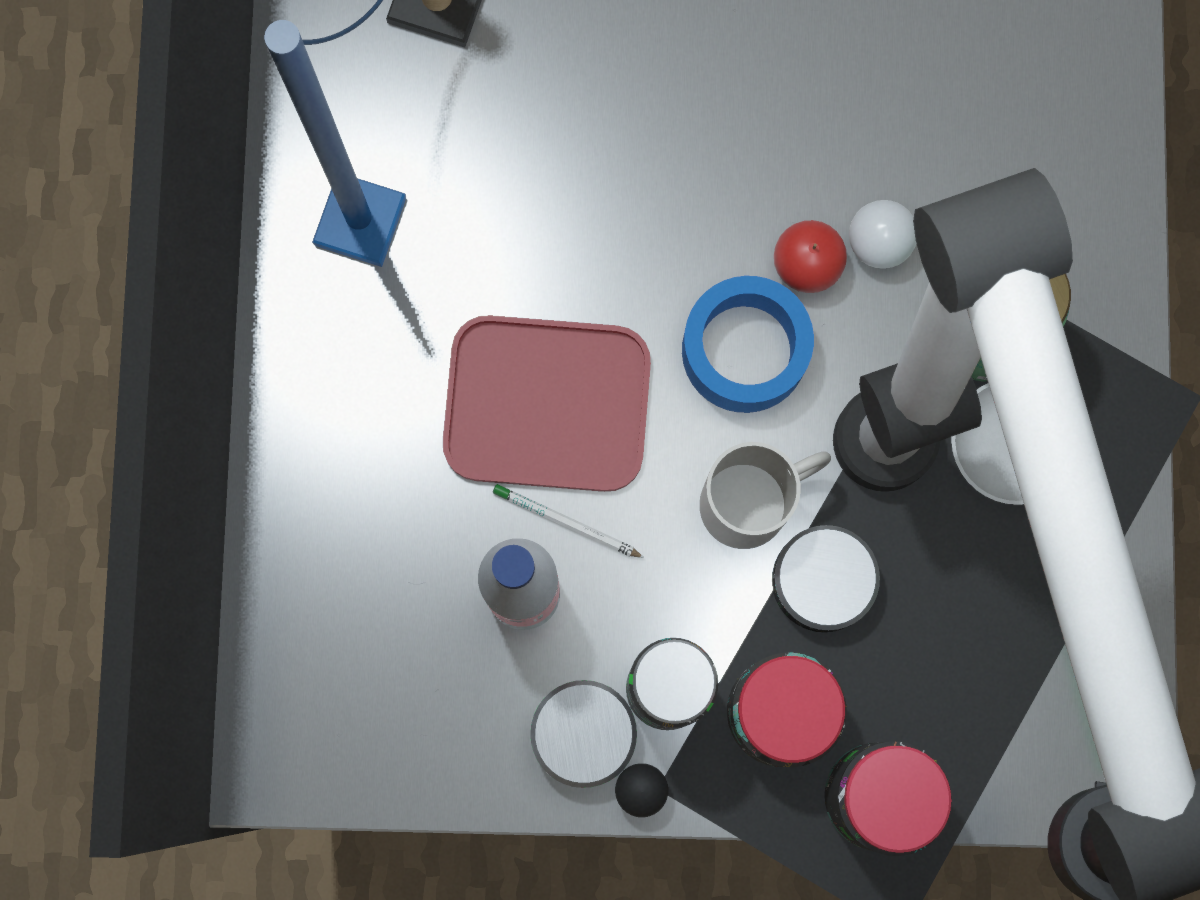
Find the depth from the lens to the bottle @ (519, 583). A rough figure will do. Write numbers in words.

five feet

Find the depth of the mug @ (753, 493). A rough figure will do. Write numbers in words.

five feet

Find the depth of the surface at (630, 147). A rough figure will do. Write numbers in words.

six feet

